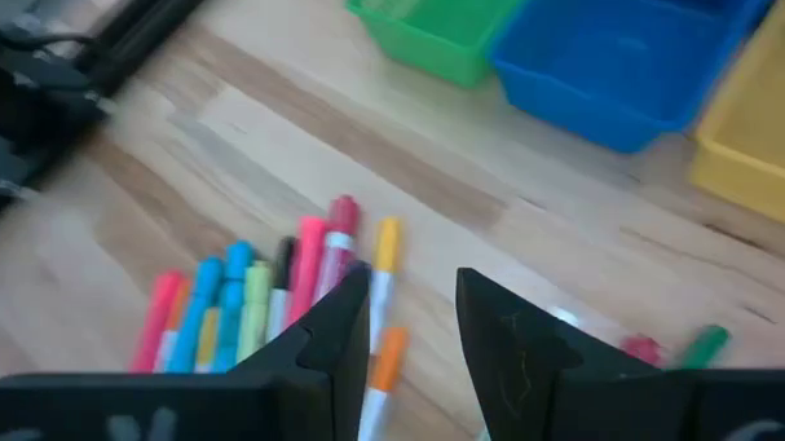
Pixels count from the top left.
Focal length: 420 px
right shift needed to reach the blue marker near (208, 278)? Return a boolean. false
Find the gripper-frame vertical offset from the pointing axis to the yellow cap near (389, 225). 0.052 metres down
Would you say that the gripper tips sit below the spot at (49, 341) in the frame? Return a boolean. false
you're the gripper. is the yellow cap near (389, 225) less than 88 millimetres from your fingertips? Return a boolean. false
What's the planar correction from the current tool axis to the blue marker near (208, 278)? 0.125 metres to the left, then 0.092 metres down
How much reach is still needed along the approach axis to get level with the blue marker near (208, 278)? roughly 0.160 metres
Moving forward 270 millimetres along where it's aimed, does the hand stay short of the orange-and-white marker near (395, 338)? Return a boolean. false
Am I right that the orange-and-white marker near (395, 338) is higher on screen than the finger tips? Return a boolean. false
